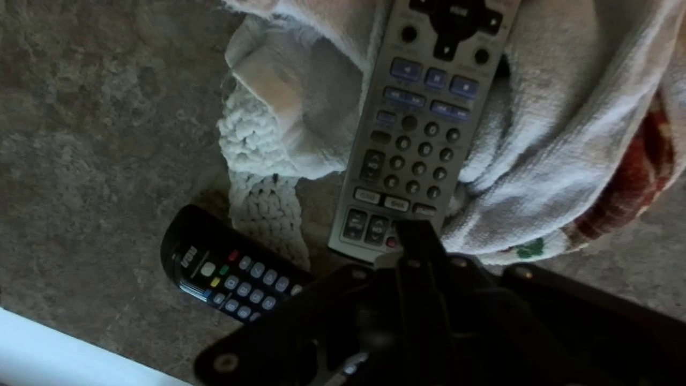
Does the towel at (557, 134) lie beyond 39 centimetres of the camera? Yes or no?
no
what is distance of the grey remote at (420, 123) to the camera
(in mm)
Looks like 167 millimetres.
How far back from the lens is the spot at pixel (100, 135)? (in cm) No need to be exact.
Depth: 23 centimetres.
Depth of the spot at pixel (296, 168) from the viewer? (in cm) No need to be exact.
It's 20 centimetres away.
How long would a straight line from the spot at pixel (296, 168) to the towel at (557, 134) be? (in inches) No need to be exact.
It comes to 5 inches.
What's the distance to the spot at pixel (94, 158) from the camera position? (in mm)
Depth: 235 millimetres.
